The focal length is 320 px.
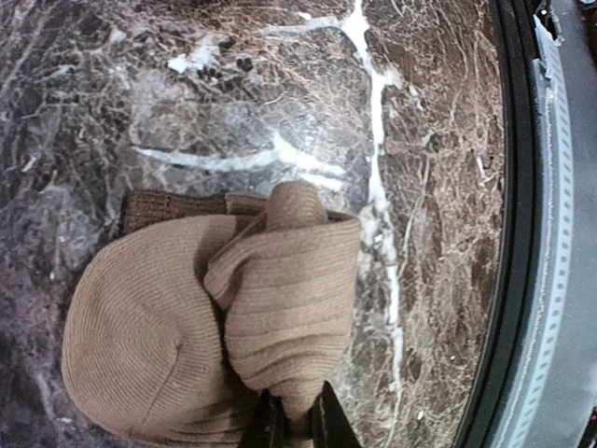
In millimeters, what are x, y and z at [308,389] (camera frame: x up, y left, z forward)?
(-42, -4, 74)

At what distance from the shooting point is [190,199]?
0.304 feet

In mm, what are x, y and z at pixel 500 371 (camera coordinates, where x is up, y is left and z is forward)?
(-95, -136, 163)

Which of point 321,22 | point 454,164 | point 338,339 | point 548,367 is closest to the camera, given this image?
point 338,339

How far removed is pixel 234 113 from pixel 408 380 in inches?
5.25

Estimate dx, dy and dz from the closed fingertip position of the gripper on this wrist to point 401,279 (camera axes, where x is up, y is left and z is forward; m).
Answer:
(0.030, -0.043, 0.035)

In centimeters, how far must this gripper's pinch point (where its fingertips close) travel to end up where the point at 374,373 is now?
4.6

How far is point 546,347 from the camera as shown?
0.610ft

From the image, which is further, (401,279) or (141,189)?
(401,279)

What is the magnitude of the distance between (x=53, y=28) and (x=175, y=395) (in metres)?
0.123

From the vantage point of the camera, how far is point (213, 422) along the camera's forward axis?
82 mm

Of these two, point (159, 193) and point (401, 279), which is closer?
point (159, 193)

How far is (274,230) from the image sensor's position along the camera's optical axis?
3.13 inches

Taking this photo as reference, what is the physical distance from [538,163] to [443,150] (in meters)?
0.113

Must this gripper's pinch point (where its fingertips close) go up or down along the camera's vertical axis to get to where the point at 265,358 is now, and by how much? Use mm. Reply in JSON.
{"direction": "up", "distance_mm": 18}

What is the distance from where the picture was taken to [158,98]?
89mm

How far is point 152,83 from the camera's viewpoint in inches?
3.48

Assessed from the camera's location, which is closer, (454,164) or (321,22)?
(321,22)

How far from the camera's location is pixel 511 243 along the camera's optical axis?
6.36 inches

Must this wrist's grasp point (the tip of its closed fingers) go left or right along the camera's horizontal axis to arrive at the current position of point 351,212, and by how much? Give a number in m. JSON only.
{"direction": "right", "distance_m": 0.020}

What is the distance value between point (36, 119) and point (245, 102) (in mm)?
70

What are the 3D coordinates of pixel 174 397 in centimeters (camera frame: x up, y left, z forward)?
(-4.7, 3.2, 7.5)

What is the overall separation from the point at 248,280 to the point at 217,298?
0.011m

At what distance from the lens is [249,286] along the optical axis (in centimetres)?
7.6

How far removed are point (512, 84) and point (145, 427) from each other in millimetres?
265

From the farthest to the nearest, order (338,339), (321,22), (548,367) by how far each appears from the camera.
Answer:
(548,367) → (321,22) → (338,339)

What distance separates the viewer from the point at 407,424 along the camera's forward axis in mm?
131
